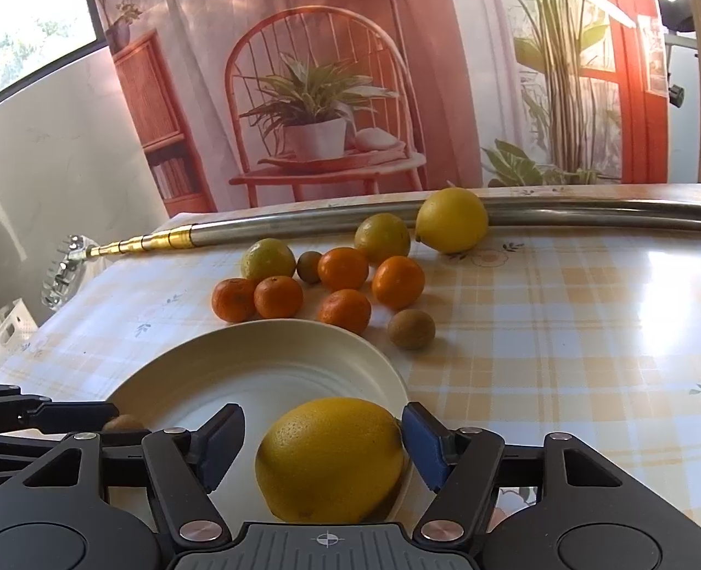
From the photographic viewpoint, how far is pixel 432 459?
95 mm

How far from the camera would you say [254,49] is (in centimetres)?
74.9

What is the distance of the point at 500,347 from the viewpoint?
24.3cm

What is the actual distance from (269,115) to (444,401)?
789 millimetres

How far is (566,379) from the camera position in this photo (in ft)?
0.676

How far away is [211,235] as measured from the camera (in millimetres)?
483

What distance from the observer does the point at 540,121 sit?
65.6 cm

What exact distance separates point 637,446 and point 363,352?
0.158 m

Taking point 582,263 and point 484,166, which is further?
point 484,166

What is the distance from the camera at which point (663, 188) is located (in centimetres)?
41.0

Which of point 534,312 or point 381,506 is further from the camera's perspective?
point 534,312

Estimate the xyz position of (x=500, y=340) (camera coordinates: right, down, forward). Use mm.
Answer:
(96, 34, 248)

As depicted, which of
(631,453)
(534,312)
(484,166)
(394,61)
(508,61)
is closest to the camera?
(631,453)

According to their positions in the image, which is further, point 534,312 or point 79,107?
point 79,107

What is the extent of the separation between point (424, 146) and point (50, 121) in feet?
3.839

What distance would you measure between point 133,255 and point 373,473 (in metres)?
0.546

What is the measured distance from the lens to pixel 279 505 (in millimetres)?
113

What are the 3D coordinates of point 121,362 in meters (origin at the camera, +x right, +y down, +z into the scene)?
(-0.198, 0.065, 0.312)

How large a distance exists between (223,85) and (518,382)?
0.874 m

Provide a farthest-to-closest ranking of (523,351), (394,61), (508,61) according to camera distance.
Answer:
(394,61) > (508,61) > (523,351)

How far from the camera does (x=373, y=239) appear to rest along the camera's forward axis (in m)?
0.333

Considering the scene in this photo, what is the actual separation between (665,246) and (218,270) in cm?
44.6

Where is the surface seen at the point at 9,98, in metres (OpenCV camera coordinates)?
(-1.110, -0.658, 0.900)
